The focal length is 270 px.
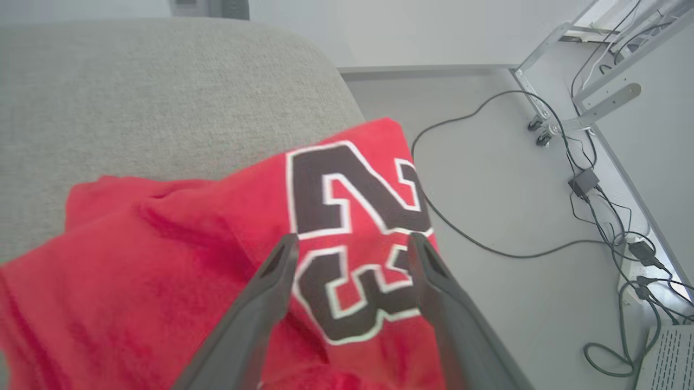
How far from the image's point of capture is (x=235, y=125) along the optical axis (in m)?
0.237

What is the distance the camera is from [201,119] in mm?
230

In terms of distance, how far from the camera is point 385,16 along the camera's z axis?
2.007 feet

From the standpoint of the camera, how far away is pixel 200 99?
240mm

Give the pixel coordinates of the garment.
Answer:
(163,254)

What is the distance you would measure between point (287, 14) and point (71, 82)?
42.4 centimetres

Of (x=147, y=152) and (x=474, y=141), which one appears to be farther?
(x=474, y=141)

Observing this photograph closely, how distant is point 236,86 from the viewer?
26.2 cm

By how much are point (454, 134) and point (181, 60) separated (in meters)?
0.808

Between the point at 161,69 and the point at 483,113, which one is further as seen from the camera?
the point at 483,113

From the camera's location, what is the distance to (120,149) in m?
0.195

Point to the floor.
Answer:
[515, 206]

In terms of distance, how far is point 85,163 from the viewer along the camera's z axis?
0.183 meters

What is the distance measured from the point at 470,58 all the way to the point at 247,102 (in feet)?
2.785

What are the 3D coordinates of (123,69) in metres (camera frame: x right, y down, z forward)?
(-0.196, -0.109, 0.230)

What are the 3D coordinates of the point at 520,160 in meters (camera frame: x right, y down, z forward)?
(0.574, -0.111, 0.881)

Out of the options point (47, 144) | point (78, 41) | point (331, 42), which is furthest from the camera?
point (331, 42)

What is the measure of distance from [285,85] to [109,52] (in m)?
0.159

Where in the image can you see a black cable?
(498, 252)

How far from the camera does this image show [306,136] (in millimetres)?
254

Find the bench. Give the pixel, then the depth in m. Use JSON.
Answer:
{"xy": [136, 80], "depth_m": 0.229}
